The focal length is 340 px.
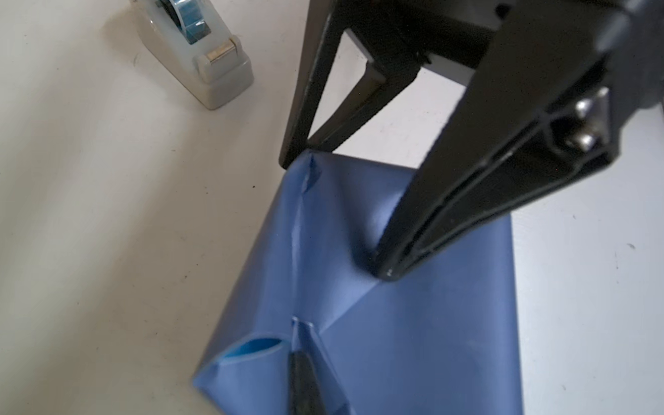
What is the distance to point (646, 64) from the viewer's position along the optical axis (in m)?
0.086

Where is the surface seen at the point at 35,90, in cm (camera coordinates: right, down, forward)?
(-26.0, -9.5, 25.7)

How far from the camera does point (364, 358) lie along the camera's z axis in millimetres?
110

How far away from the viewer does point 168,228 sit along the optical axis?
0.240 m

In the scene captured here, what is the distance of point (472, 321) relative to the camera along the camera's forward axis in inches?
4.68

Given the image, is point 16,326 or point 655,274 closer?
point 16,326

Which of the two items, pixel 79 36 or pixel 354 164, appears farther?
pixel 79 36

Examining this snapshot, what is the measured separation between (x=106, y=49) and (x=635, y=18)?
14.05 inches

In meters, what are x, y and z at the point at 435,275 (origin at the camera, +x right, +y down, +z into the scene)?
(0.034, 0.021, 0.123)

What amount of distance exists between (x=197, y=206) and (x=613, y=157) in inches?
9.13

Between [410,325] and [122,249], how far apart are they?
0.211 metres

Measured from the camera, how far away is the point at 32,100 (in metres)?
0.254

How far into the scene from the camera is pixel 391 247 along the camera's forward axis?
10.8cm

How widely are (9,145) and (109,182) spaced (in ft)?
0.301

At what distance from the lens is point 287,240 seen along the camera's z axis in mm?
112

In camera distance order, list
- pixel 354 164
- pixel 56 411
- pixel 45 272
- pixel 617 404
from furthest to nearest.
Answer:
1. pixel 617 404
2. pixel 45 272
3. pixel 56 411
4. pixel 354 164

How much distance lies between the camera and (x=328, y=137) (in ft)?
0.489
